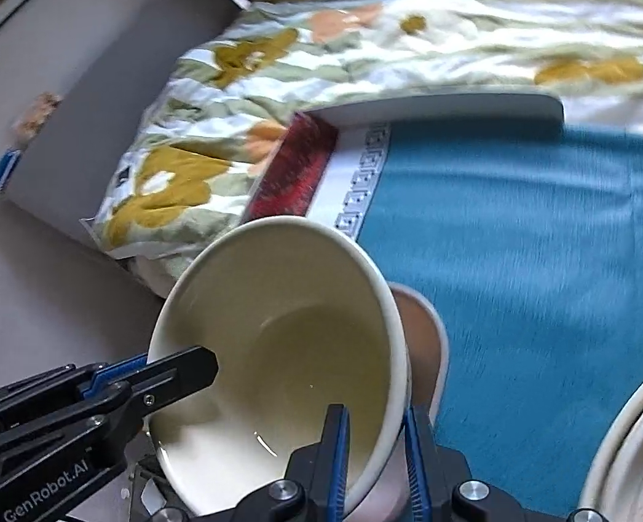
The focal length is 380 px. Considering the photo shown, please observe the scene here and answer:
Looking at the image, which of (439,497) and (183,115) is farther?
(183,115)

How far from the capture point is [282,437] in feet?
0.510

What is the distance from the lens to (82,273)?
3.009ft

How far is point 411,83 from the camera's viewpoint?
68.7 centimetres

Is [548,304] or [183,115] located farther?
[183,115]

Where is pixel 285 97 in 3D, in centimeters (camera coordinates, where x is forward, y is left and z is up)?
(82.9, 9.2, 38.5)

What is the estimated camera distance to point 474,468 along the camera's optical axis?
0.175 metres

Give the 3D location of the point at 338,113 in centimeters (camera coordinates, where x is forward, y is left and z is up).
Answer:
(37.9, -1.4, 15.6)

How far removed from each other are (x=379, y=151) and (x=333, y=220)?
8.4cm

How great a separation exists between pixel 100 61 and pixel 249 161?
28.40 inches

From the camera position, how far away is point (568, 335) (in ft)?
0.628

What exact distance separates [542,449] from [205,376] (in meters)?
0.180

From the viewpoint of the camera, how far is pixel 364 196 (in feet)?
1.090

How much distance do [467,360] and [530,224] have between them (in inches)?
4.32

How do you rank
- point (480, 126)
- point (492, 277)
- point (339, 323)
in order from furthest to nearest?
point (480, 126)
point (492, 277)
point (339, 323)

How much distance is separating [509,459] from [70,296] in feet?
3.555

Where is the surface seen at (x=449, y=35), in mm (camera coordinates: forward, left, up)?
(706, -258, 517)

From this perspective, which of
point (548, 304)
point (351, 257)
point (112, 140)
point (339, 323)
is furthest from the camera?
point (112, 140)

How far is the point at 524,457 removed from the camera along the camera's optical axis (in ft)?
0.545

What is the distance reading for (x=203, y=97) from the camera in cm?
92.5

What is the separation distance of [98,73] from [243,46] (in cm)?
45.8

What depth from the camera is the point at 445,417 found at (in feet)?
0.673

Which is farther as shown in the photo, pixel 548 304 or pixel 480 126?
pixel 480 126
